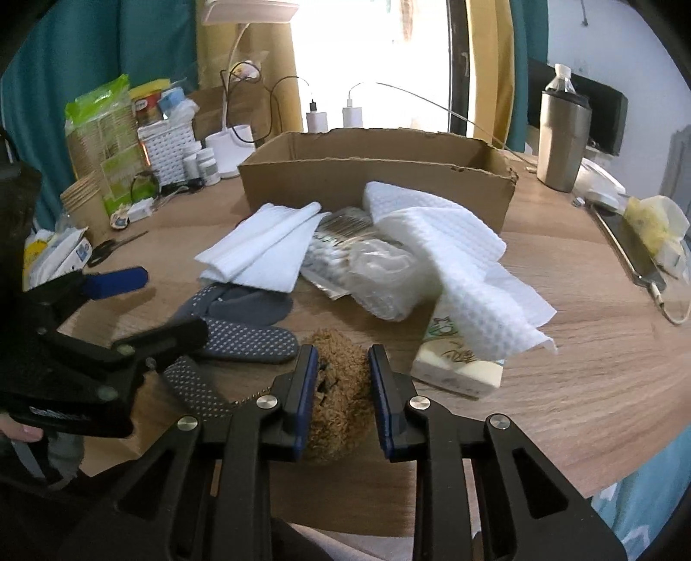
Please tell me whether point (x=426, y=355) or the white basket at (x=166, y=147) is farther from the camera. Answer: the white basket at (x=166, y=147)
How much distance separates the camera from the waffle towel at (x=445, y=242)? Answer: 12.6 centimetres
Camera-to-brown plush toy at (x=341, y=389) range? Answer: 10.1 centimetres
What is the depth separation between the tissue pack at (x=458, y=358) and the open cardboard box at (x=337, y=180), the farther of the two? Answer: 9.9 centimetres
